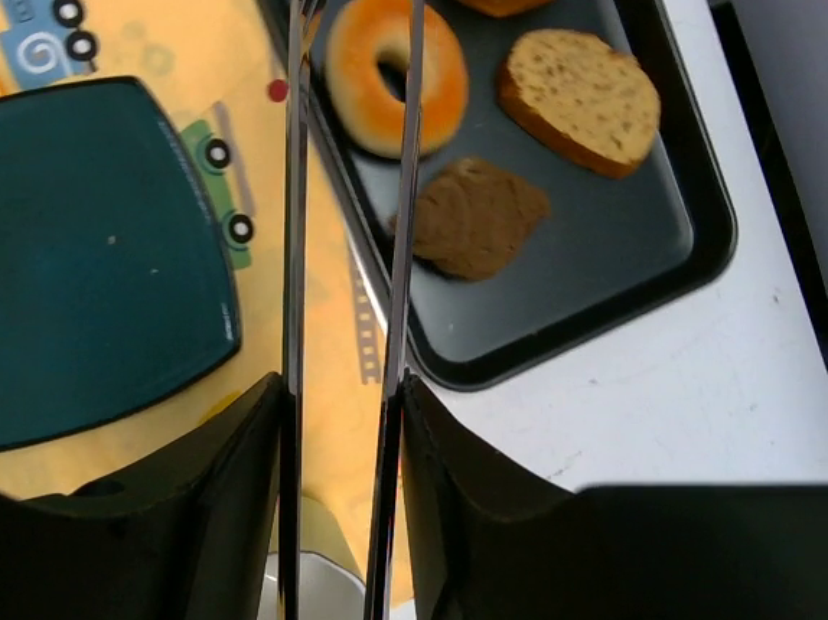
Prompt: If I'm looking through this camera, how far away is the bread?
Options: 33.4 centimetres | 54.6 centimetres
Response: 33.4 centimetres

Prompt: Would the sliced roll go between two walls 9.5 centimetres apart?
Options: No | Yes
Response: Yes

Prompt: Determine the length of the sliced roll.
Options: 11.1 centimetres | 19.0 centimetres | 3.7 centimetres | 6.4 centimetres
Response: 11.1 centimetres

